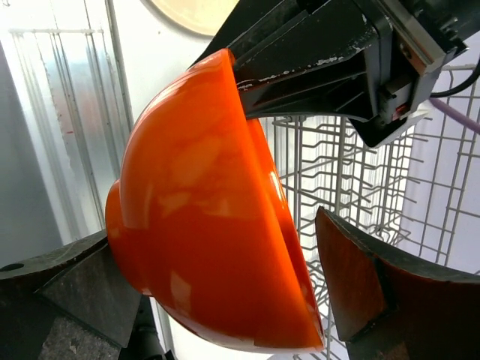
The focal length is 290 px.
From the fingertips, the distance to the small orange bowl at (x=187, y=188) comes to 8.2 centimeters.
